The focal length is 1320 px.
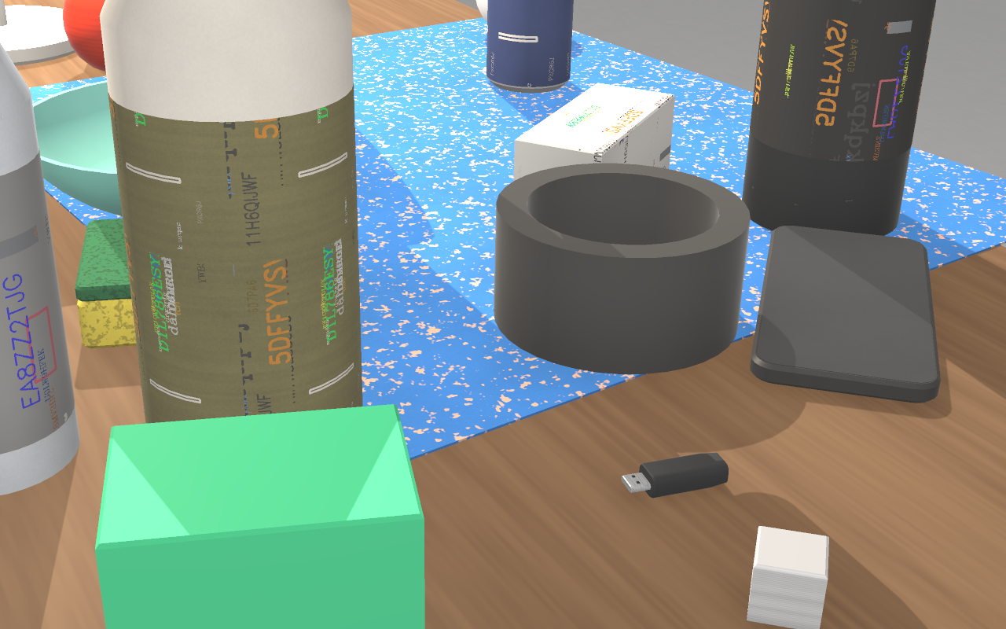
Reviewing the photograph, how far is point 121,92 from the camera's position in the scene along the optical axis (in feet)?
1.173

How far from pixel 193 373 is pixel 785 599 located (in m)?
0.181

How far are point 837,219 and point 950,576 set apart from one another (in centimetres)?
25.1

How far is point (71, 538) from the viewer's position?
0.398 metres

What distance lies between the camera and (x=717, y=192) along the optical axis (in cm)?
53.6

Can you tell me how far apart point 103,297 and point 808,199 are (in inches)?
12.47

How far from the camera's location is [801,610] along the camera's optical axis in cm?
36.5

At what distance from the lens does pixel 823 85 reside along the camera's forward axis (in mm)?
585

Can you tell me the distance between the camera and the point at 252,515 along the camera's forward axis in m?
0.279

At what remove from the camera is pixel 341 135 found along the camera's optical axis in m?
0.374

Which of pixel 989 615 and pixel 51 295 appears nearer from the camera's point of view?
pixel 989 615

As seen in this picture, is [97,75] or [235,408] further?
[97,75]

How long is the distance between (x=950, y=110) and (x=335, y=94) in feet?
12.516

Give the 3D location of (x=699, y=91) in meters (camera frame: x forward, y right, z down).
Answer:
(0.827, 0.123, -0.140)

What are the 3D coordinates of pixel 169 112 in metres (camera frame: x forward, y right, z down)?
(0.350, -0.089, -0.054)

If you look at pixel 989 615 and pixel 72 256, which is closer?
pixel 989 615

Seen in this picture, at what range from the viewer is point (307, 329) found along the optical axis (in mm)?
386
